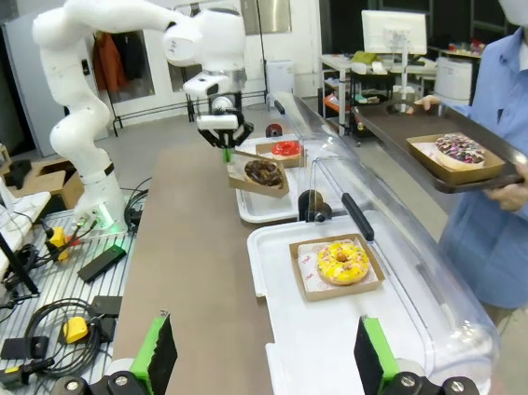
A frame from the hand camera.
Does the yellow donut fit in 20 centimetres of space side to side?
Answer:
yes
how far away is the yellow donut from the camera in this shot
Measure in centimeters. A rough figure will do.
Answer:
58 centimetres or so.
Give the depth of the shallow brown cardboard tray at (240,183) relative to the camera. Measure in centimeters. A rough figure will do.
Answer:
The camera is 76 centimetres from the shallow brown cardboard tray at (240,183).
